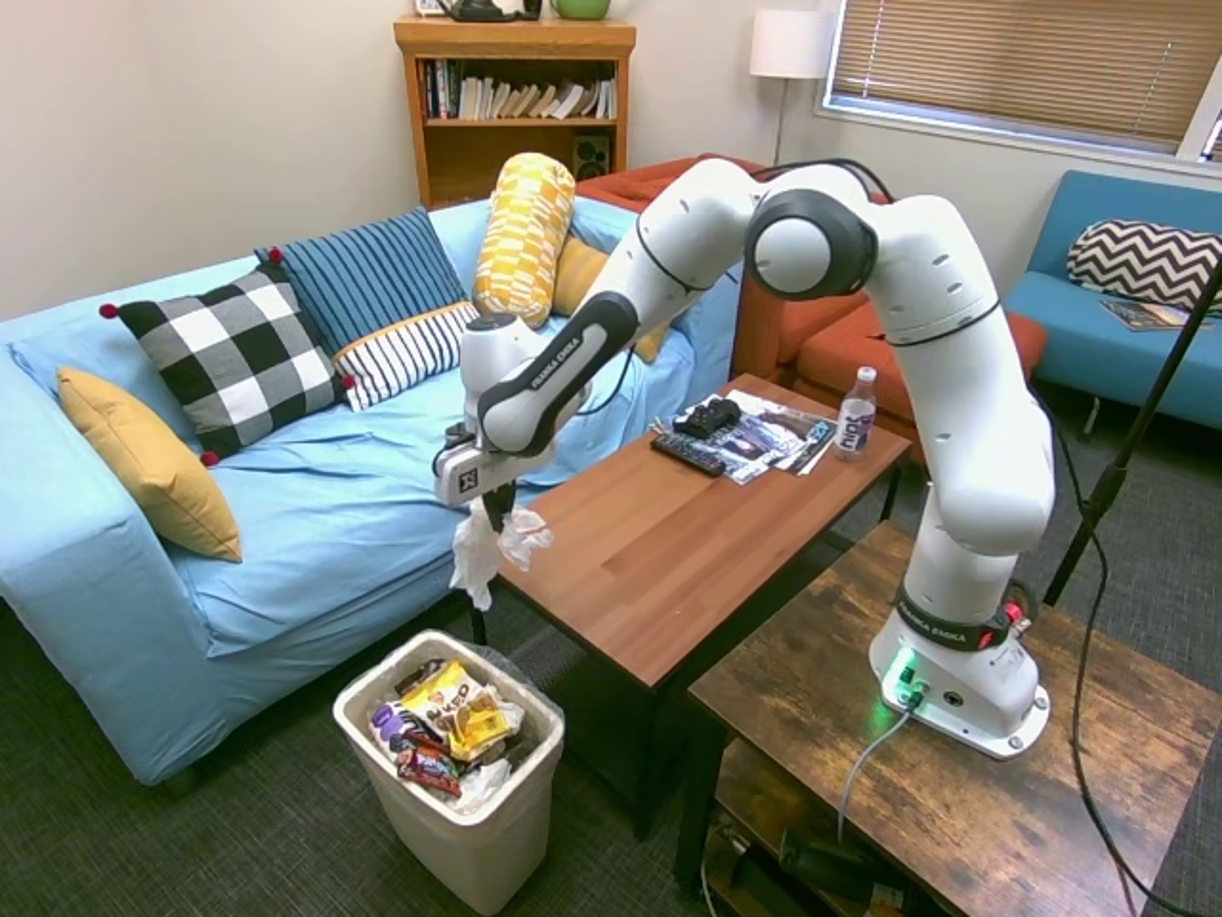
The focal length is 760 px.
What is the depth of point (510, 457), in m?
1.112
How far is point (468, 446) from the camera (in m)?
1.063
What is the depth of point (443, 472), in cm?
104.8
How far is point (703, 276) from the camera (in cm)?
82.1
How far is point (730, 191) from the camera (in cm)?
76.9
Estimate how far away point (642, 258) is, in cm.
82.6
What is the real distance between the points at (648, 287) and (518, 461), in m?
0.394
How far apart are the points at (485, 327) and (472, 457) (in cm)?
18.7
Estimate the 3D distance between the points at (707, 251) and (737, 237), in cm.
3.4
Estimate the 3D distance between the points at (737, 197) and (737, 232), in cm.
3.4
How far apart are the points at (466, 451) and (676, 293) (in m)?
0.390
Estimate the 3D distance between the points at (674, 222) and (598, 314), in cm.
12.7
